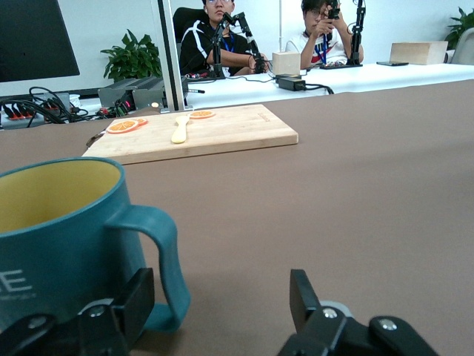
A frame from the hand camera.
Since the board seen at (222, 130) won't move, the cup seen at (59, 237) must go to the right in the image to meet it.
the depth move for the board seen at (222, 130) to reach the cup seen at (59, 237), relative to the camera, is closer
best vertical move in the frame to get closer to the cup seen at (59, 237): up
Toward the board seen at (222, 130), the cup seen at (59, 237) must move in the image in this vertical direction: up.
